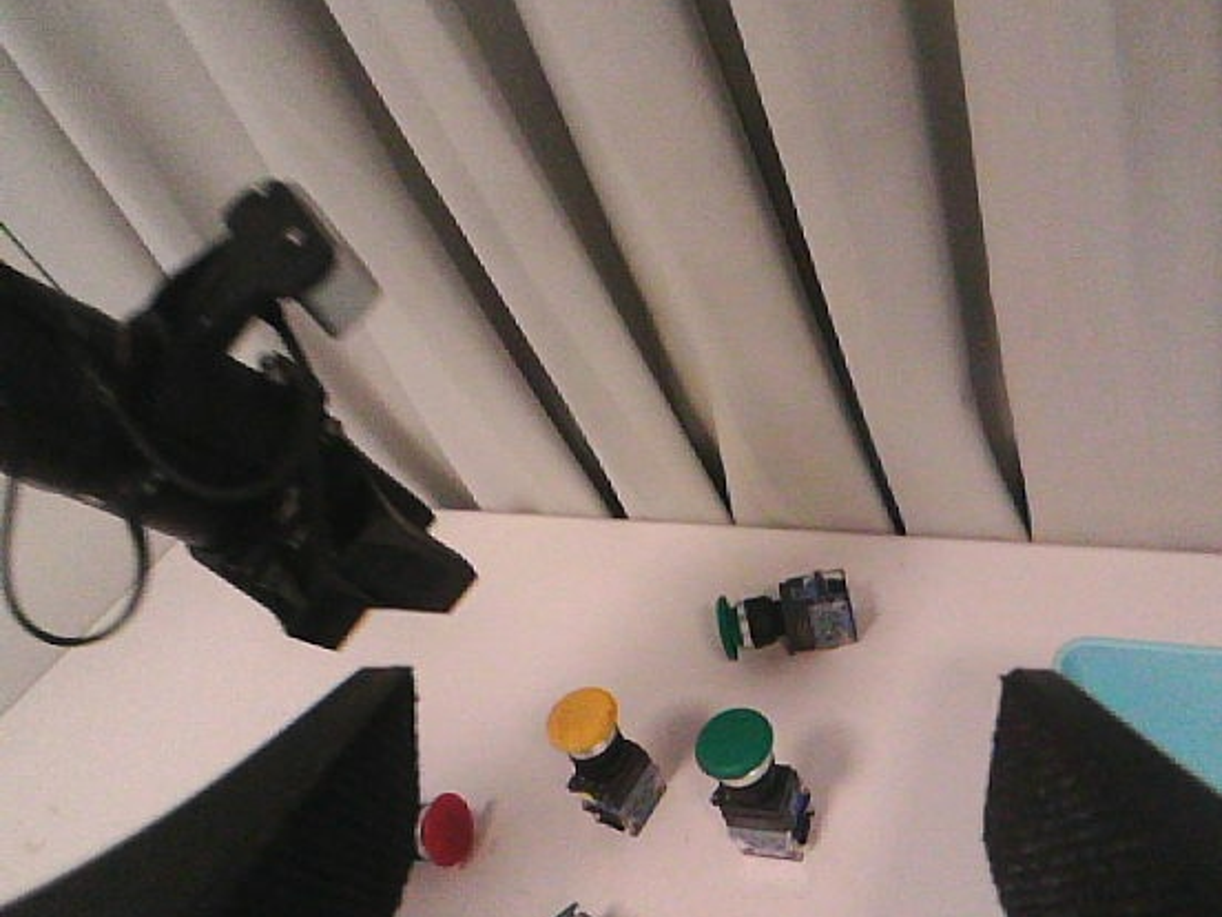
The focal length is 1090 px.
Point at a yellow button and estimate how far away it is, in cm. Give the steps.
Position in the image: (583, 718)
Endpoints: (547, 720), (616, 720)
Apparent size = 616 - 547 = 69 px
True size ≈ 3.5 cm
Distance = focal length · true size / apparent size = 1090 · 3.5 / 69 = 55.3 cm
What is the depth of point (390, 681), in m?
0.106
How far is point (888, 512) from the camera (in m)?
0.683
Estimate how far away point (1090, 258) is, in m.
0.479
